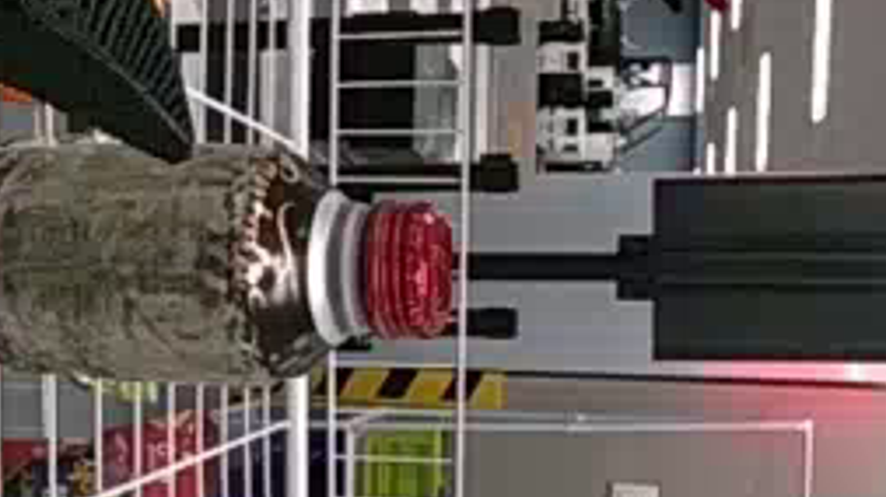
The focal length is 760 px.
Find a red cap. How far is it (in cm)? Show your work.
Location: (407, 257)
Edge pixels: (407, 204), (407, 337)
Size in the image = 337 - 204 = 133 px
Physical size ≈ 3.5 cm
Distance = focal length · physical size / size in the image = 760 · 3.5 / 133 = 20.0 cm
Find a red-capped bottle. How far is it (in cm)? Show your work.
Location: (134, 267)
Edge pixels: (193, 381), (198, 153)
Size in the image = √((198 - 193)² + (381 - 153)²) = 228 px
Physical size ≈ 5.9 cm
Distance = focal length · physical size / size in the image = 760 · 5.9 / 228 = 19.7 cm
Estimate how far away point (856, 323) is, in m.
1.29
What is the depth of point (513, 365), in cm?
206.9
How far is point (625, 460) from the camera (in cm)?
204.8
